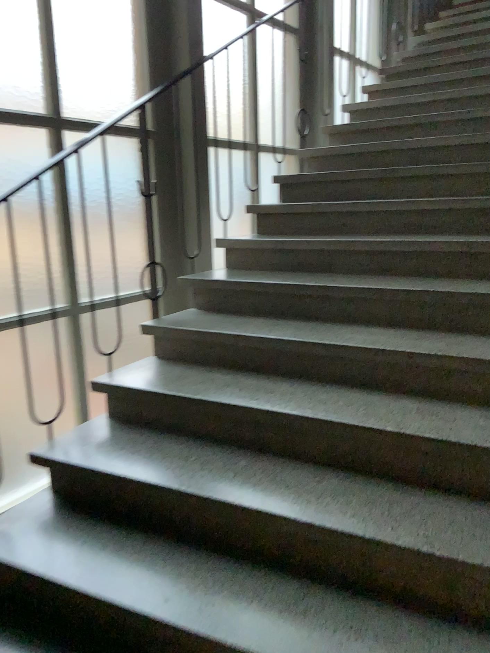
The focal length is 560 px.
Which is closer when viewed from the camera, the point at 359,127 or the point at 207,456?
the point at 207,456

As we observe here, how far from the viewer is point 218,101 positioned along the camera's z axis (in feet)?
11.1

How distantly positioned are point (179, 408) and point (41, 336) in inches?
24.4

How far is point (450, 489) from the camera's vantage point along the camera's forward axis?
5.09ft

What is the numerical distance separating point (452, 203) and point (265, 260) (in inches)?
36.1

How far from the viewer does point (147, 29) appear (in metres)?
2.86

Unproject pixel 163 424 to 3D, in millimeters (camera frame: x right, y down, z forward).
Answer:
(-290, 350, 1986)

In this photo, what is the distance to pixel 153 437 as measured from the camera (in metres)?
1.96

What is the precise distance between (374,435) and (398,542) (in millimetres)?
356

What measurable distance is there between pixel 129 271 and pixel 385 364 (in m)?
1.62

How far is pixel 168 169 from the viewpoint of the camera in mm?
2761

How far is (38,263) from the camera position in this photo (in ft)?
7.17

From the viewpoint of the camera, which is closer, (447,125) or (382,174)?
(382,174)

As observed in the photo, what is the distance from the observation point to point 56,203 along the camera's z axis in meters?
2.53

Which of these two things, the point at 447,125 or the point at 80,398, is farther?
the point at 447,125

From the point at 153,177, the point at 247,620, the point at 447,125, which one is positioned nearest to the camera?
the point at 247,620

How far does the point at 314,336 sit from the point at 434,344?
0.42 meters

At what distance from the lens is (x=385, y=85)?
413cm

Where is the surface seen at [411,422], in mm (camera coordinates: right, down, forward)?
(504, 290, 1690)

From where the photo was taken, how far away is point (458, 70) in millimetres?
3901

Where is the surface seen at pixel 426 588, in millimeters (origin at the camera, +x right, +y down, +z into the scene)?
(436, 630, 1342)

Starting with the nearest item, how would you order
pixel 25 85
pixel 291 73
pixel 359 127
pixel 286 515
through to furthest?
1. pixel 286 515
2. pixel 25 85
3. pixel 359 127
4. pixel 291 73

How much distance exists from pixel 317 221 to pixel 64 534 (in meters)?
1.89
